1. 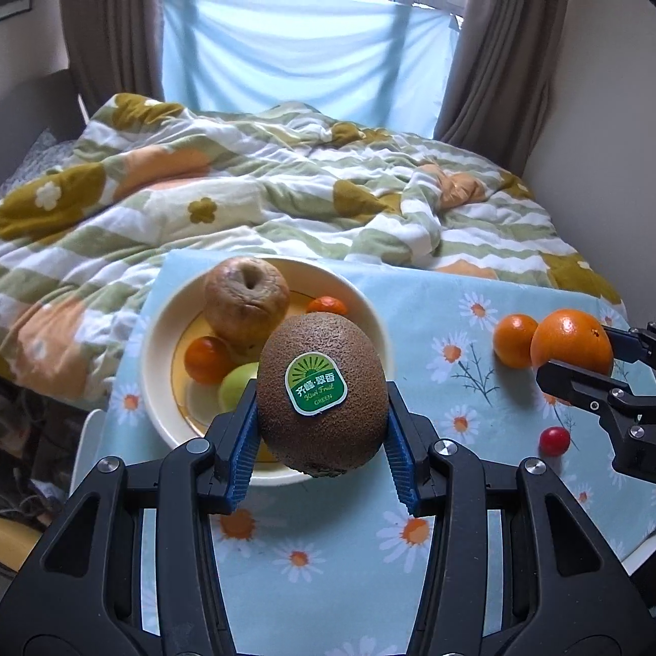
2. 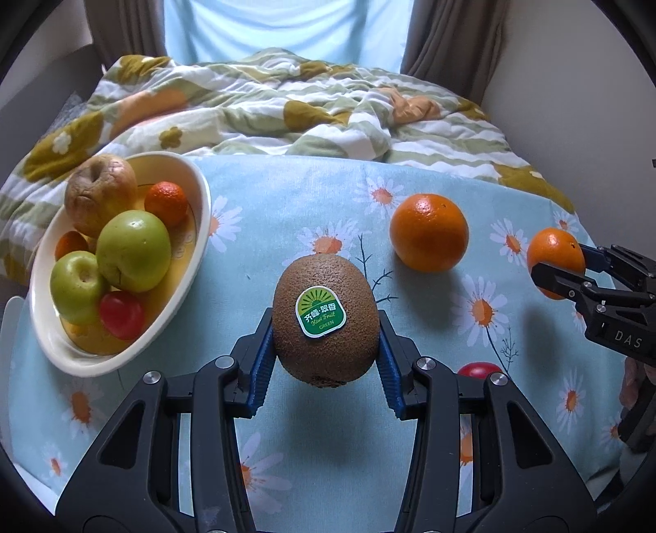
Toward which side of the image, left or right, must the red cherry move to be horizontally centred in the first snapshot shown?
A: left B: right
A: left
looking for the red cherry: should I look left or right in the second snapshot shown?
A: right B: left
B: left
